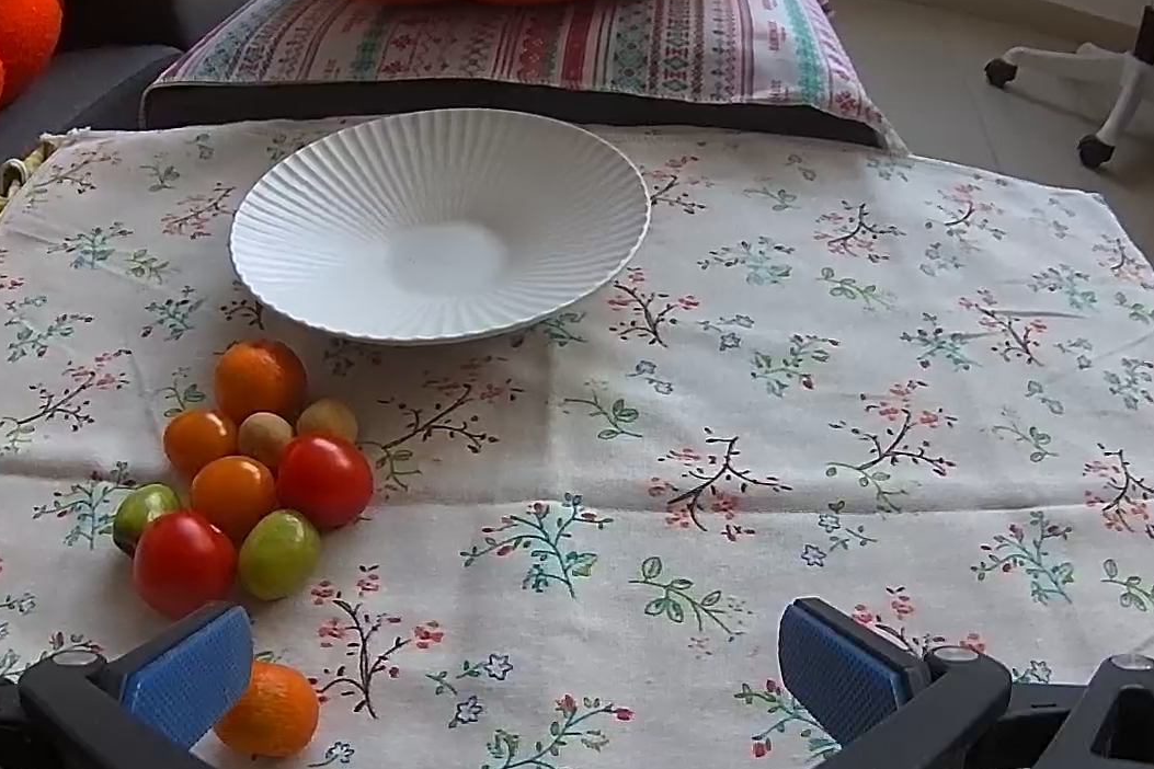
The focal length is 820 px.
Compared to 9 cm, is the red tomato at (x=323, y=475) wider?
No
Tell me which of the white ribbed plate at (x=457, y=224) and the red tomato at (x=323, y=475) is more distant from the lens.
The white ribbed plate is farther.
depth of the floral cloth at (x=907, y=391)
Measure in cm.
The camera is 35.6 cm from the floral cloth at (x=907, y=391).
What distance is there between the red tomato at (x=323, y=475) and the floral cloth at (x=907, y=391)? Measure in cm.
That's roughly 26.6 cm.
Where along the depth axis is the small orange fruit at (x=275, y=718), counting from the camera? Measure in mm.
Depth: 238 mm.
